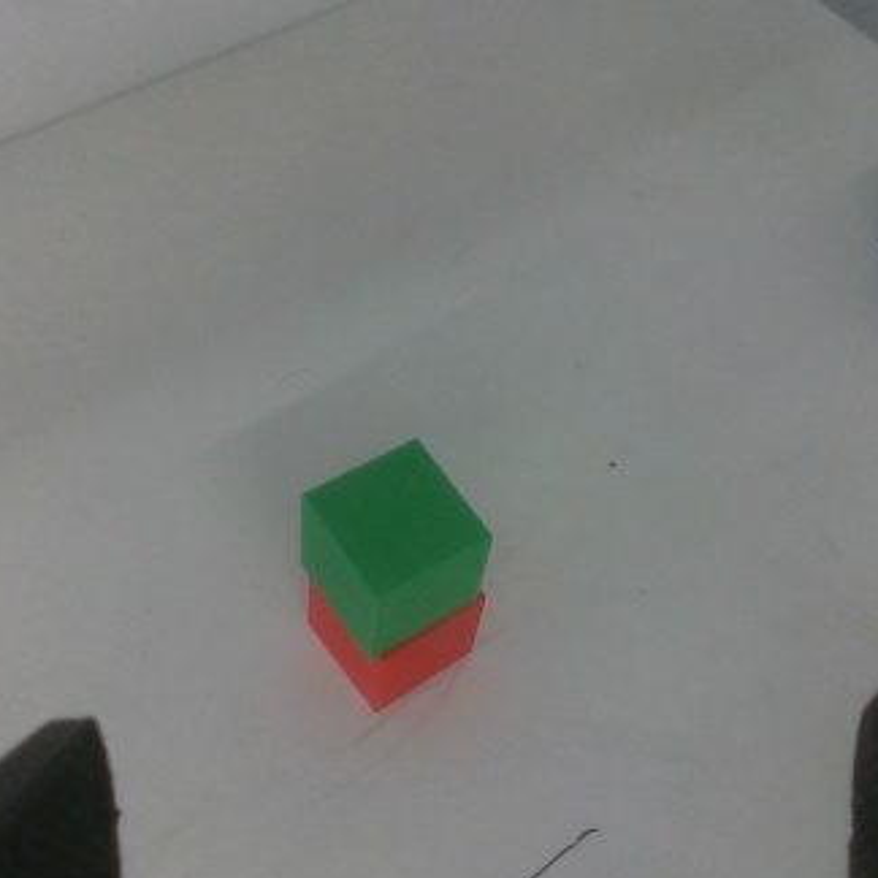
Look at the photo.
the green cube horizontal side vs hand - Left.
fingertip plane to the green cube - 30 cm.
